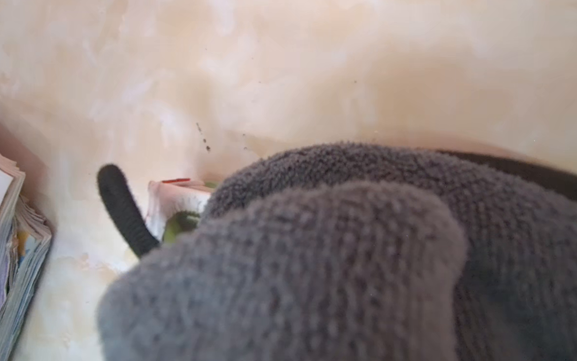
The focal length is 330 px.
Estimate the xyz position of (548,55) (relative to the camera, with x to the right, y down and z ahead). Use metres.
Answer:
(0.081, -0.036, 0.099)

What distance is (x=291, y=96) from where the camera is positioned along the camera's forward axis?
13.4 centimetres

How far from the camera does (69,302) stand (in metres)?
0.20

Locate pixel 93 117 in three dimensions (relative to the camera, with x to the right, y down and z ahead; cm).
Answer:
(-11.2, -3.4, 18.4)

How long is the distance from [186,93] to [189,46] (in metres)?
0.02

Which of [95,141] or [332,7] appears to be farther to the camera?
[95,141]

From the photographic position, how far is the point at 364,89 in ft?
0.40

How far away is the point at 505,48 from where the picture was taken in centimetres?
10.4

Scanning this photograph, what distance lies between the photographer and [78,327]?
0.20m

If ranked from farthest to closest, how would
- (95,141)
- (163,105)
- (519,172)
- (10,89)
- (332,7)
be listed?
(10,89), (95,141), (163,105), (332,7), (519,172)

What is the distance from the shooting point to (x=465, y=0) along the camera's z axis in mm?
107

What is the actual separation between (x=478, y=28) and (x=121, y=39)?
17.0 centimetres

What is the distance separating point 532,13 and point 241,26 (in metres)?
0.11

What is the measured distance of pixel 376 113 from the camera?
12.1 cm

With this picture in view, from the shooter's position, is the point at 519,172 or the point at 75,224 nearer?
the point at 519,172

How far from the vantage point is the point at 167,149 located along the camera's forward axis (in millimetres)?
163

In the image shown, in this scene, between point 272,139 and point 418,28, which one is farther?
point 272,139

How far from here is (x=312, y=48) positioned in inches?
5.10

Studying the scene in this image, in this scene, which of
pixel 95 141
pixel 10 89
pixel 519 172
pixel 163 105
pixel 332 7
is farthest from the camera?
pixel 10 89

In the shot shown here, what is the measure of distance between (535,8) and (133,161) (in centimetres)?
18.1

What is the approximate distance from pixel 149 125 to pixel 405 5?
13.1cm

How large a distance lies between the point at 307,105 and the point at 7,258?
0.617 feet

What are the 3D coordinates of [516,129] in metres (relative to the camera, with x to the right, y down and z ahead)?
(0.073, -0.016, 0.104)
